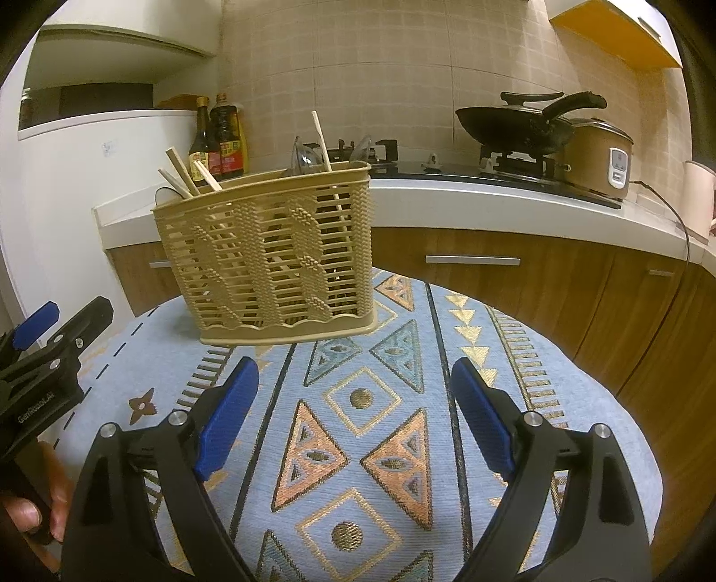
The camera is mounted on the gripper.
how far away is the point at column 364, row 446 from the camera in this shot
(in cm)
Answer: 15.8 centimeters
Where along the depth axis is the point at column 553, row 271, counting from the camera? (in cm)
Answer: 35.7 centimeters
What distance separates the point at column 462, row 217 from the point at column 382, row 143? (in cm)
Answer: 36.3 centimeters
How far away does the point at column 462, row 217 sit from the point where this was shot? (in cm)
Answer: 32.3 centimeters
